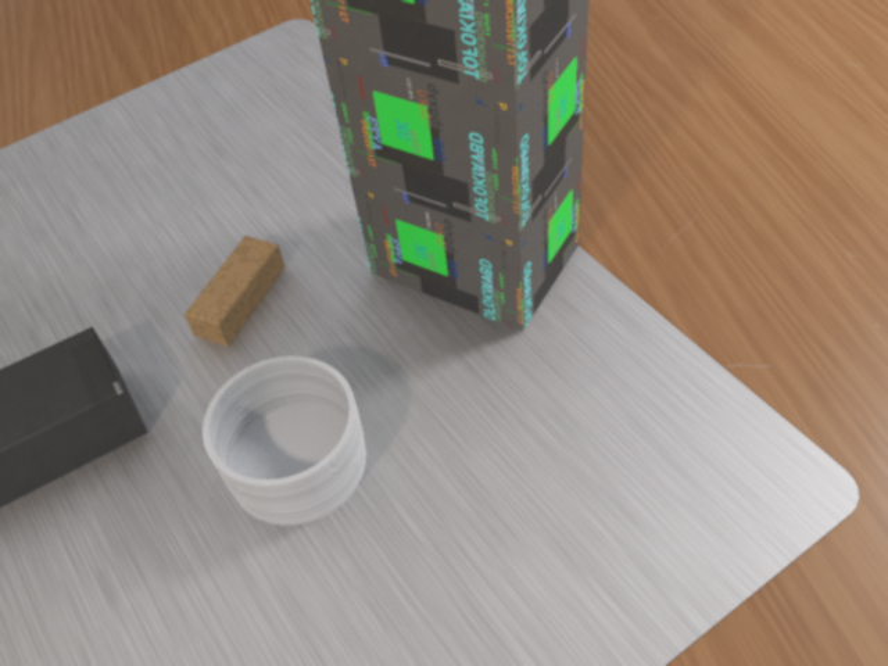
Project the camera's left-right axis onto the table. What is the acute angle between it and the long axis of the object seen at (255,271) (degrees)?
66
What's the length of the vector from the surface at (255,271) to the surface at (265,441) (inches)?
3
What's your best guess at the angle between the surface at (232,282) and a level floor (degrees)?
0
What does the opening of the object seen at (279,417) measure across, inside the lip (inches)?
2
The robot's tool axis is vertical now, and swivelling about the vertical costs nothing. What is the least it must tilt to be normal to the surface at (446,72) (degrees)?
90
